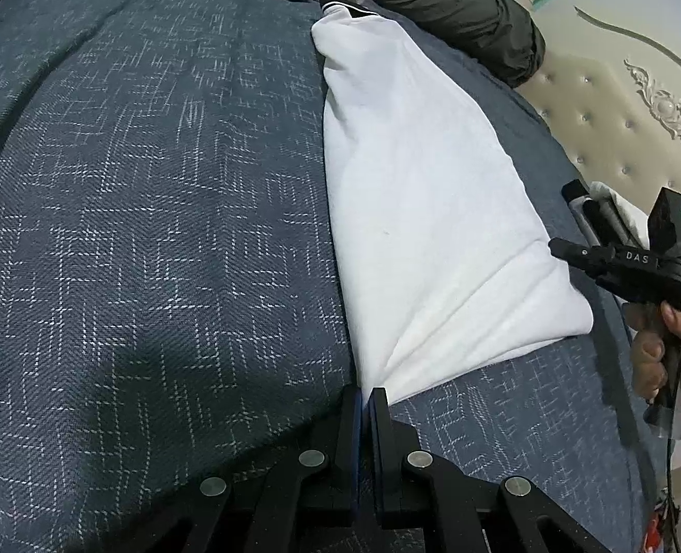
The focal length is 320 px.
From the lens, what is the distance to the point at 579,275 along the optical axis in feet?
0.99

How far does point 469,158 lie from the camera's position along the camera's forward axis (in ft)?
0.69

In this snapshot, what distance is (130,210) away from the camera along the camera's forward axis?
0.309 ft

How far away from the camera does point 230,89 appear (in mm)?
146

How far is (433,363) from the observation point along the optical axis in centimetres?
12.9

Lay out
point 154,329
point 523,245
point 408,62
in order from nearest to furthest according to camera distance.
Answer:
point 154,329, point 523,245, point 408,62

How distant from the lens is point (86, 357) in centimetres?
7.0

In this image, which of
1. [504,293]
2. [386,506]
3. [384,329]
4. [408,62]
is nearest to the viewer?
[386,506]

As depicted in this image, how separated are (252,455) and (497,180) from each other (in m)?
0.24

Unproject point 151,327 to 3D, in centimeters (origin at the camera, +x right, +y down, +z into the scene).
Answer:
(-5.8, 1.4, 8.6)

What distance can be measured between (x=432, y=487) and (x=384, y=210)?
0.12 metres

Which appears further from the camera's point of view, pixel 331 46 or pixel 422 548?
pixel 331 46

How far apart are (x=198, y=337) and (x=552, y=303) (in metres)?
0.22

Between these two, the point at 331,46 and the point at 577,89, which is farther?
the point at 577,89

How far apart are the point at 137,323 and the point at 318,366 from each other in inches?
2.55

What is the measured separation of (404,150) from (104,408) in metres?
0.18

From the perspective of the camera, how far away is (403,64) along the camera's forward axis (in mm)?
224

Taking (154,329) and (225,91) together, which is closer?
(154,329)

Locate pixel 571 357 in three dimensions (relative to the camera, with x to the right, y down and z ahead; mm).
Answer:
(187, 61, 208)

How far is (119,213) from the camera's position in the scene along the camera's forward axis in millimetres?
92

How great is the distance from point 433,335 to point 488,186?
0.14m

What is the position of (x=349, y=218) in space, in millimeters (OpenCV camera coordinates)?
(4, -26, 141)

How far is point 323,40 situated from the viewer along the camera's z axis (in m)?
0.22
